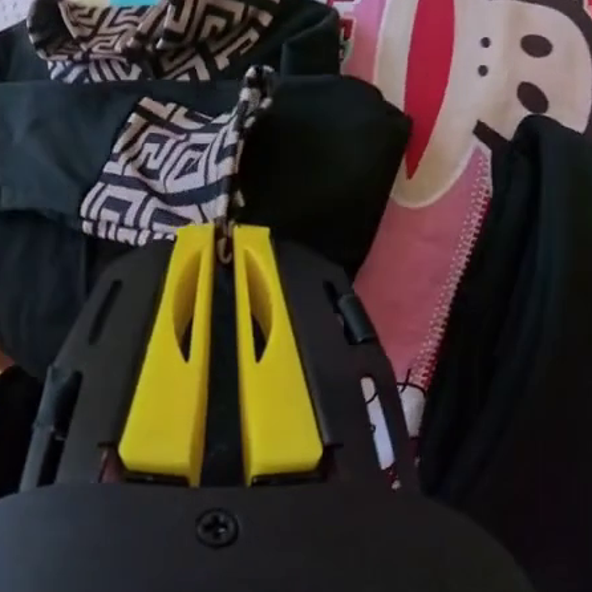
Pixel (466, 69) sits 21cm from the camera.
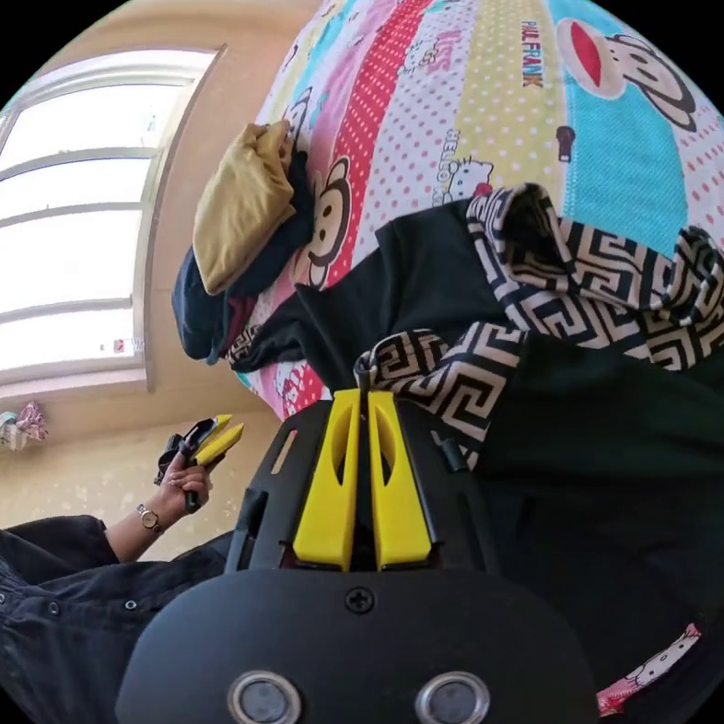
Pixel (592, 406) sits 12cm from the camera.
